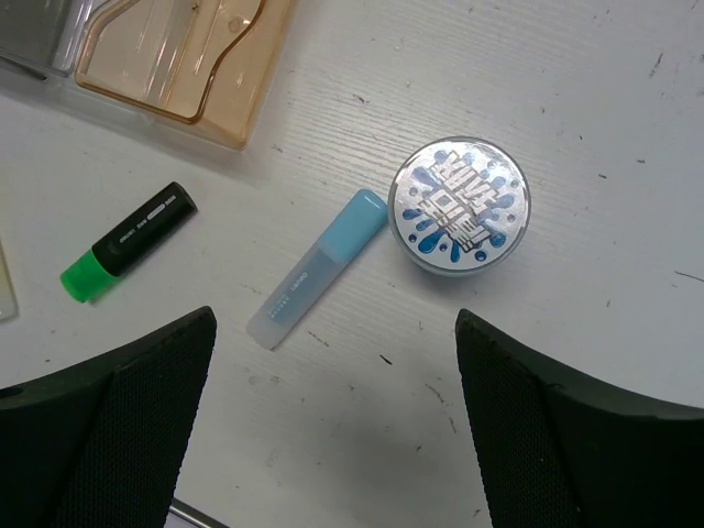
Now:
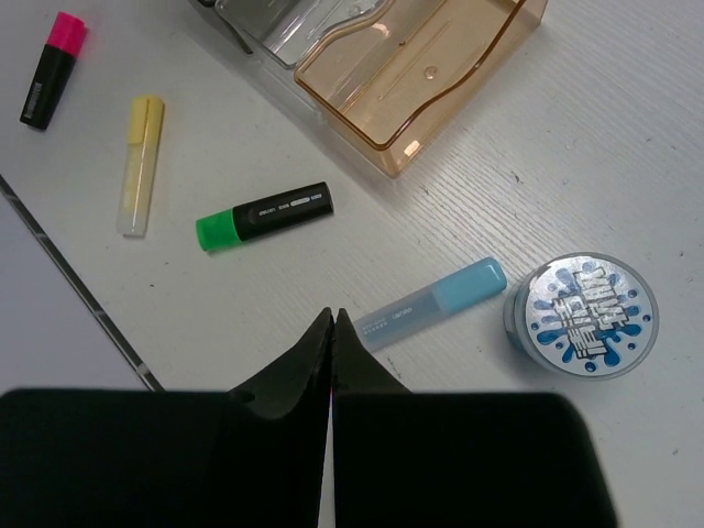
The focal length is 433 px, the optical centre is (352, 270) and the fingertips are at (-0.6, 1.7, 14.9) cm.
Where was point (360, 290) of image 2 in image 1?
[254, 276]
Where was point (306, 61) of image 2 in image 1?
[81, 59]
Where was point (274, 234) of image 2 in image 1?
[148, 255]
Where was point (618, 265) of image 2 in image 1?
[469, 142]
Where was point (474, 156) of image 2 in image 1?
[311, 94]
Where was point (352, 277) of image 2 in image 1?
[242, 266]
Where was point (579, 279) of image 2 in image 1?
[436, 172]
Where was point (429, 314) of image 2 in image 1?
[327, 270]
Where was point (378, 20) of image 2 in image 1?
out of view
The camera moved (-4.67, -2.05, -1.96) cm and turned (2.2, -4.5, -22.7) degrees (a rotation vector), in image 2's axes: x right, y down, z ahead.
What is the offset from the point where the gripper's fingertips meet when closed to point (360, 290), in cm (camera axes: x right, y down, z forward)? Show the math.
Same point in image 1: (254, 276)
Lens distortion: small
Corrected for the turn = (254, 276) rotated by (-2.2, 4.5, 22.7) degrees = (290, 261)
Parallax in x = 290 - 360 = -70 px
Pixels from centre = 290 - 352 = -62 px
Depth = (focal length · move right - pixels from centre · move ahead) / parallax = (433 · (-4.67) - (-62) · (-1.96)) / (-70) = (-2022.11 - 121.52) / (-70) = -2143.63 / (-70) = 30.6 cm
Right of the camera = (x - centre x) · depth / focal length = (360 - 352) · 30.6 / 433 = 0.6 cm
Down from the camera = (y - centre y) · depth / focal length = (290 - 270) · 30.6 / 433 = 1.4 cm
From the fingertips = (right, down, depth) - fingertips = (0.6, 1.4, 30.6) - (-0.6, 1.7, 14.9) = (1.2, -0.3, 15.7) cm
Between the fingers? no
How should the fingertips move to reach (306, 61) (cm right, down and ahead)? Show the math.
Same point in image 1: (81, 59)
Lens distortion: small
Corrected for the turn = (81, 59) rotated by (-2.2, 4.5, 22.7) degrees = (222, 10)
Parallax in x = 222 - 306 = -84 px
Pixels from centre = 222 - 352 = -130 px
Depth = (focal length · move right - pixels from centre · move ahead) / parallax = (433 · (-4.67) - (-130) · (-1.96)) / (-84) = (-2022.11 - 254.8) / (-84) = -2276.91 / (-84) = 27.1 cm
Right of the camera = (x - centre x) · depth / focal length = (306 - 352) · 27.1 / 433 = -2.9 cm
Down from the camera = (y - centre y) · depth / focal length = (61 - 270) · 27.1 / 433 = -13.1 cm
From the fingertips = (right, down, depth) - fingertips = (-2.9, -13.1, 27.1) - (-0.6, 1.7, 14.9) = (-2.3, -14.8, 12.2) cm
Between the fingers? no
